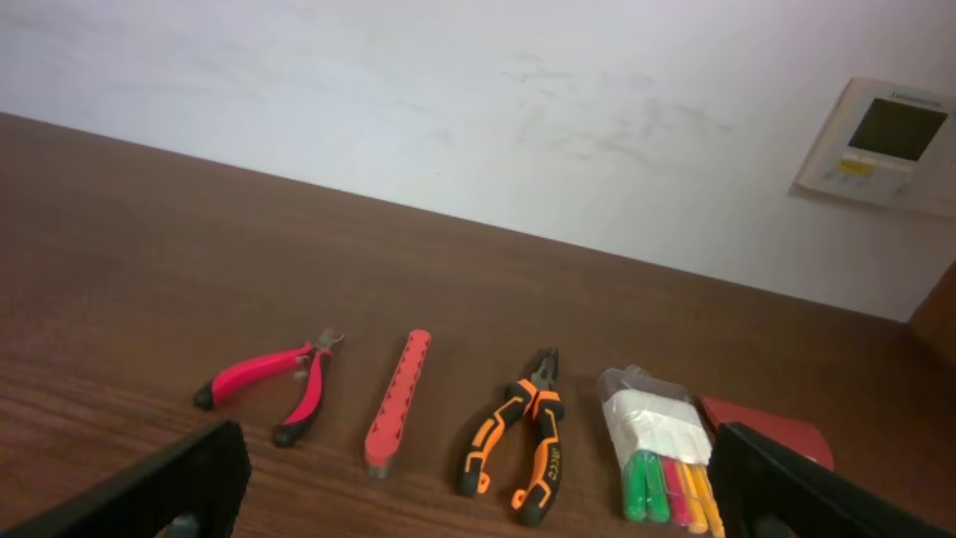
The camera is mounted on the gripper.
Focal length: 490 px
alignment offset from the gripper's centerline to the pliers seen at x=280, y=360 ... 134 mm to the left / 125 mm down
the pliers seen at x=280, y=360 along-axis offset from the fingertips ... 202 mm
